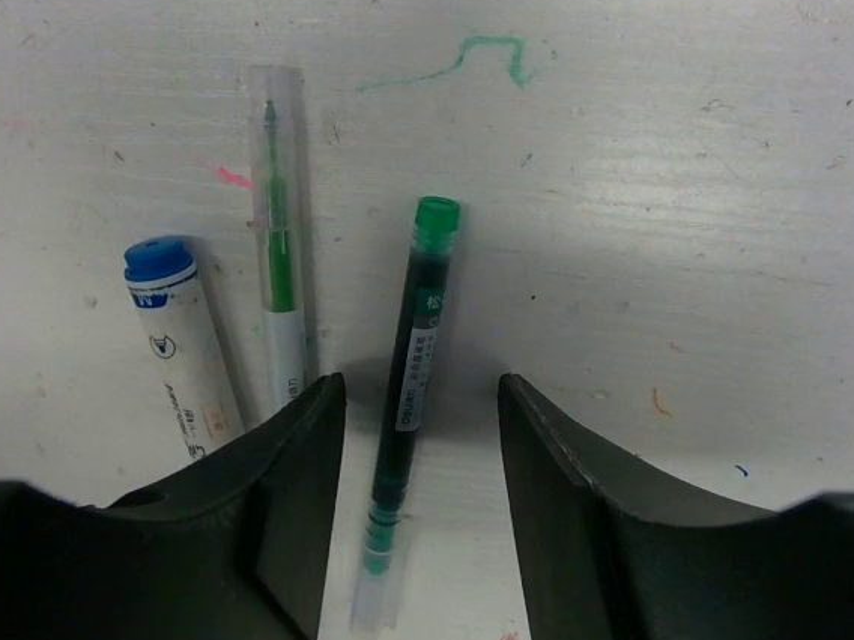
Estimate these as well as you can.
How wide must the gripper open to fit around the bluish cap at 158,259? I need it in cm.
1.3 cm
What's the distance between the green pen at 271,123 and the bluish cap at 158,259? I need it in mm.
38 mm
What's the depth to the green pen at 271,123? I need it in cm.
12.4 cm
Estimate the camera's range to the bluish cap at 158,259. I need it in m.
0.128 m
